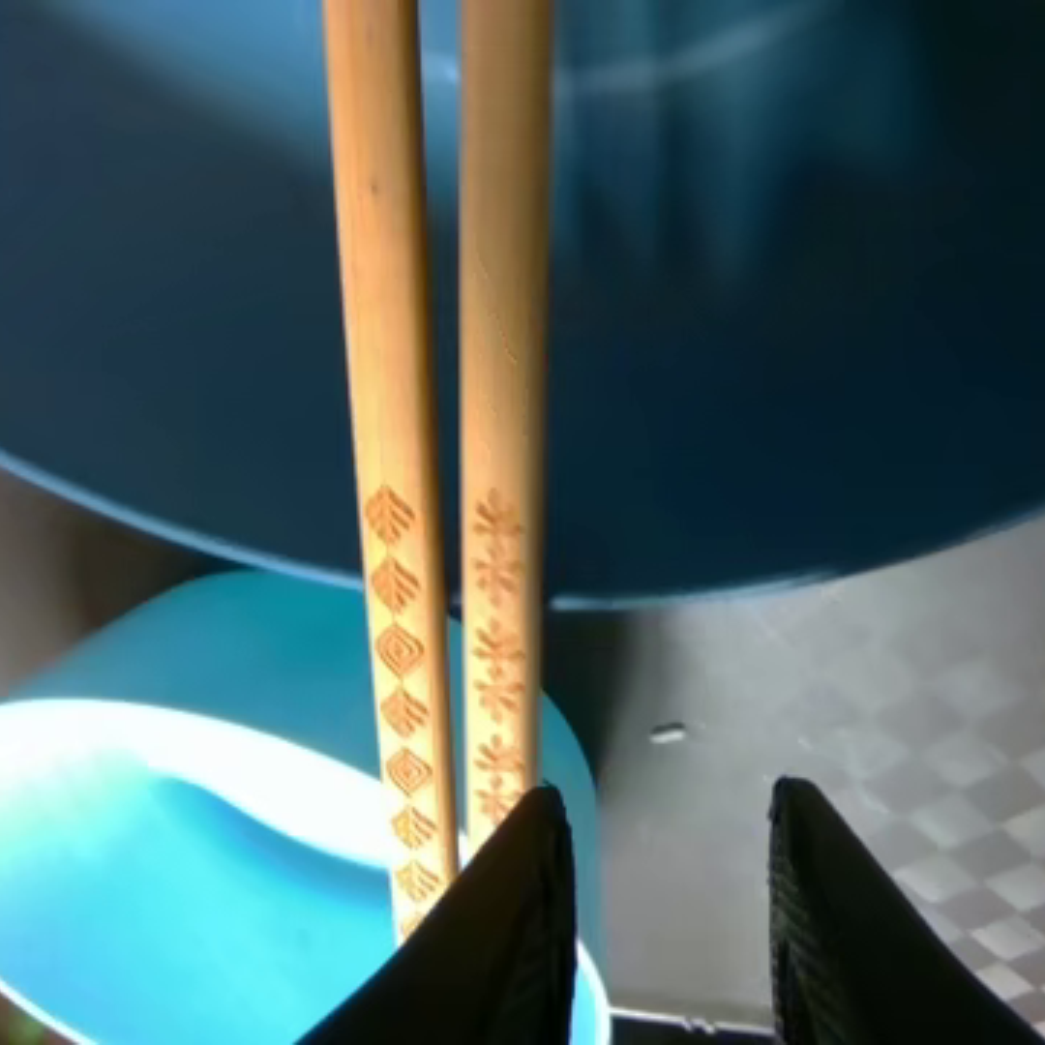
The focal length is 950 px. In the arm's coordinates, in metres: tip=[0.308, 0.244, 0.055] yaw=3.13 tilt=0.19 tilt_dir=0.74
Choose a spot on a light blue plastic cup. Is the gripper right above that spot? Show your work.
Light blue plastic cup: at (140, 837)
Spot straight below the gripper: (707, 527)
Gap right in the picture ≈ -0.113 m
Gap up in the picture ≈ -0.077 m
Picture right, in the arm's axes = (cos(yaw), sin(yaw)) = (cos(3.13), sin(3.13)) = (-1.000, 0.012)
Picture up, in the arm's axes = (-sin(yaw), cos(yaw)) = (-0.012, -1.000)
Move = gap right · picture right + gap up · picture up = -0.113 · (-1.000, 0.012) + (-0.077) · (-0.012, -1.000) = (0.114, 0.076) m
Target = tip + move = (0.308, 0.244) + (0.114, 0.076) = (0.422, 0.320) m
Length of the move = √(0.114² + 0.076²) = 0.137 m
Lined up (within 0.02 m)? 0.137 ≥ 0.02, so no
